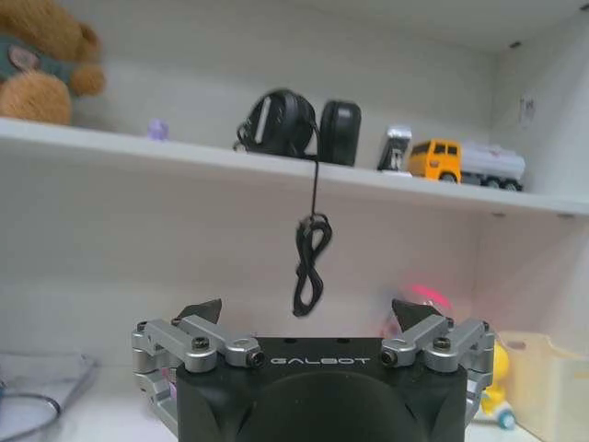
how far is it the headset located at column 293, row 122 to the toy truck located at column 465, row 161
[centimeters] 33 centimeters
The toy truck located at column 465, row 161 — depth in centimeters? 60 centimeters
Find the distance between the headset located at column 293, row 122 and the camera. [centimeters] 44 centimeters
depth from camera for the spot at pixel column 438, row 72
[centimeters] 73 centimeters
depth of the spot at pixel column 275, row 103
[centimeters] 45 centimeters
